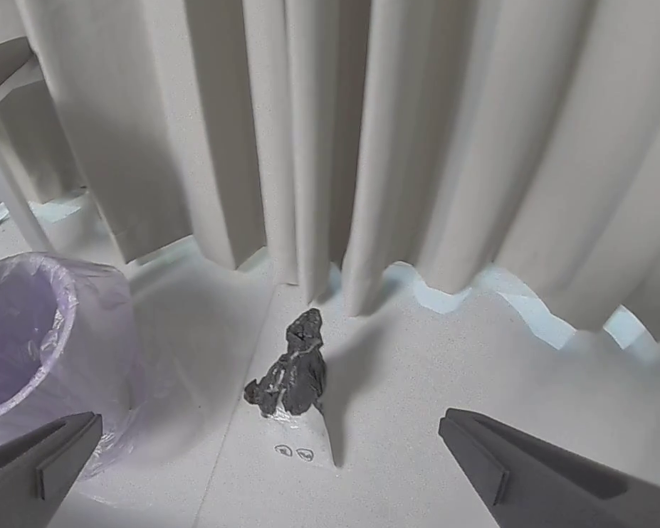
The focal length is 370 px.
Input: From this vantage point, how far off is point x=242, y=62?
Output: About 41.6 centimeters.
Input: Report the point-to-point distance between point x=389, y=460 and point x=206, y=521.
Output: About 25.7 centimeters.
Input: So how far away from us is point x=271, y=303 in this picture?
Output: About 64.8 centimeters.
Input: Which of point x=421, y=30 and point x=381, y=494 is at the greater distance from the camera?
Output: Point x=381, y=494.
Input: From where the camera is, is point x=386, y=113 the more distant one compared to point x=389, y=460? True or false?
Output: False.
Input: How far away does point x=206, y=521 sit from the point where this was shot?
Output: About 40.6 centimeters.
